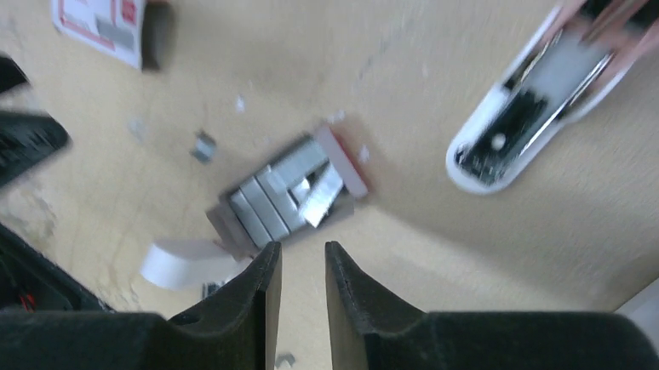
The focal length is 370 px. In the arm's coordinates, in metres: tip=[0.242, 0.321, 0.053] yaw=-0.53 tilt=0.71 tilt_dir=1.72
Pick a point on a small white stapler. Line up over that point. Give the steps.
Small white stapler: at (596, 34)
Where the gripper would land: (344, 213)
Offset right in the picture: about 0.082 m
Offset up in the picture: about 0.077 m
Picture right, in the arm's axes = (cos(yaw), sin(yaw)) = (cos(-0.53), sin(-0.53)) = (0.863, -0.506)
Picture up, in the arm's axes = (-sin(yaw), cos(yaw)) = (0.506, 0.863)
Move = offset right * picture right + offset up * picture up = 0.082 * (0.863, -0.506) + 0.077 * (0.506, 0.863) = (0.110, 0.025) m
Goal = tip + move = (0.242, 0.321) + (0.110, 0.025) = (0.352, 0.346) m
Distance to move = sqrt(0.110^2 + 0.025^2) = 0.113 m
Lined up before moving (within 0.02 m)? 0.113 >= 0.02, so no
